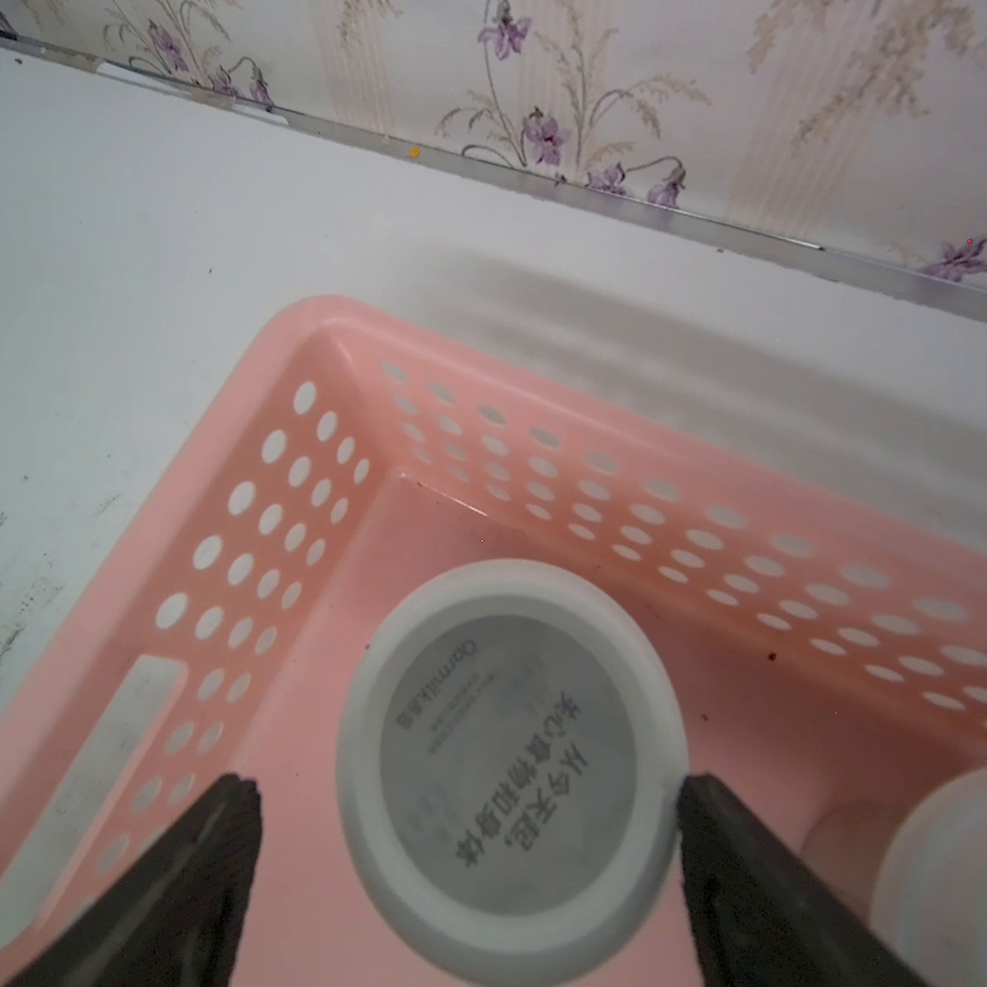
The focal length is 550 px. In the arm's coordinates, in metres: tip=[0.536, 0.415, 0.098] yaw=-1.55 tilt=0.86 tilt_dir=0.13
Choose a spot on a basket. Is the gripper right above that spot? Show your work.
Basket: at (874, 660)
Where the gripper would land: (462, 800)
Gap right in the picture ≈ 0.106 m
Gap up in the picture ≈ 0.029 m
Picture right, in the arm's axes = (cos(yaw), sin(yaw)) = (cos(-1.55), sin(-1.55)) = (0.021, -1.000)
Picture up, in the arm's axes = (-sin(yaw), cos(yaw)) = (1.000, 0.021)
Move = gap right × picture right + gap up × picture up = 0.106 × (0.021, -1.000) + 0.029 × (1.000, 0.021) = (0.031, -0.105) m
Target = tip + move = (0.536, 0.415) + (0.031, -0.105) = (0.567, 0.310) m
Length of the move = √(0.031² + (-0.105)²) = 0.109 m
Lined up (within 0.02 m)? 0.109 ≥ 0.02, so no
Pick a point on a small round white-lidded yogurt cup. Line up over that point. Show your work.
Small round white-lidded yogurt cup: at (512, 758)
Where the gripper would land: (462, 800)
Gap right in the picture ≈ 0.009 m
Gap up in the picture ≈ 0.007 m
Picture right, in the arm's axes = (cos(yaw), sin(yaw)) = (cos(-1.55), sin(-1.55)) = (0.021, -1.000)
Picture up, in the arm's axes = (-sin(yaw), cos(yaw)) = (1.000, 0.021)
Move = gap right × picture right + gap up × picture up = 0.009 × (0.021, -1.000) + 0.007 × (1.000, 0.021) = (0.007, -0.009) m
Target = tip + move = (0.536, 0.415) + (0.007, -0.009) = (0.543, 0.406) m
Length of the move = √(0.007² + (-0.009)²) = 0.011 m
Lined up already (within 0.02 m)? 0.011 < 0.02, so yes
